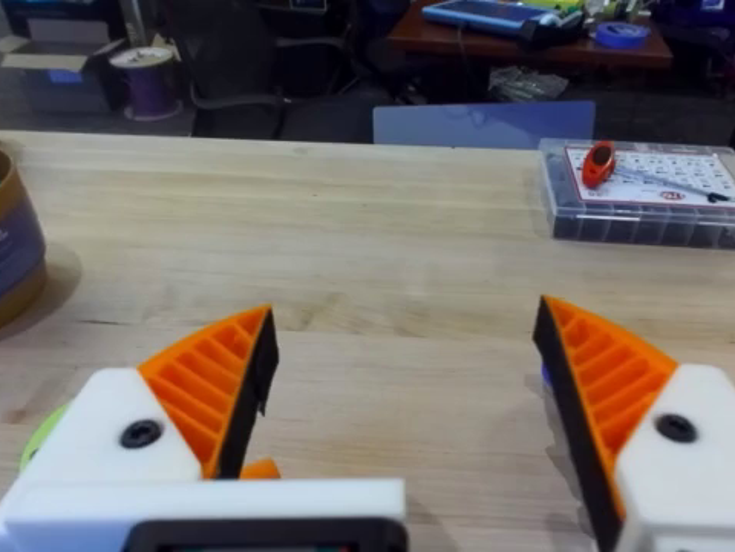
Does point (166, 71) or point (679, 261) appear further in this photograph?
point (166, 71)

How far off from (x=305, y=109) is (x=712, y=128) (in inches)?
87.00

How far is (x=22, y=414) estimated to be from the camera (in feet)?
1.183

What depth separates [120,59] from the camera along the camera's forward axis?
9.732 ft

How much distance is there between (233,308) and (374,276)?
0.114m

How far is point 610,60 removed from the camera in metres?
1.283

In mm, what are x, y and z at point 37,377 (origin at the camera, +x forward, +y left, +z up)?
(383, 217, -67)

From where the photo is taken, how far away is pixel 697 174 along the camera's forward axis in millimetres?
507

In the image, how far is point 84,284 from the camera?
1.508 ft

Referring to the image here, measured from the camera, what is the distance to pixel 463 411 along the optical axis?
353mm

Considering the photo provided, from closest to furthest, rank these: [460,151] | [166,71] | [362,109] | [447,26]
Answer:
[460,151] < [447,26] < [362,109] < [166,71]

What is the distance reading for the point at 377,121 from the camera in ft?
5.079

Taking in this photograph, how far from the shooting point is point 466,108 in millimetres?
1511

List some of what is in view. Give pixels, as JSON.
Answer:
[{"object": "clear parts box", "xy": [663, 193]}]

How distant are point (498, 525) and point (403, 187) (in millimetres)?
360

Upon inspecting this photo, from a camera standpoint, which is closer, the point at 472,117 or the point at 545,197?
the point at 545,197

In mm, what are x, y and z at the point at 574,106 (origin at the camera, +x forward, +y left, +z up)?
(1509, -573, 468)

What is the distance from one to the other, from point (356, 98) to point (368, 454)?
1461mm
